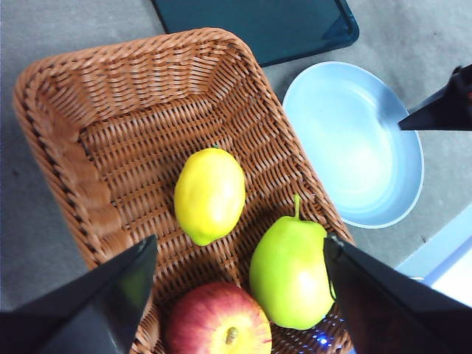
If the green fruit at (289, 269) rolls and bumps the apple, does the apple get pushed right or left as the camera sees it?
Answer: left
Reading the photo as a north-up map, which of the lemon or the apple would you reach first when walking in from its northern edge?
Answer: the lemon
If you covered the half of the photo that does show the part of the basket at (88, 139), which half would stay visible, left or right?
Answer: right
Suppose the green fruit at (289, 269) was accidentally set down in the apple's spot. To return it, should it go right or left in this view?
Answer: right
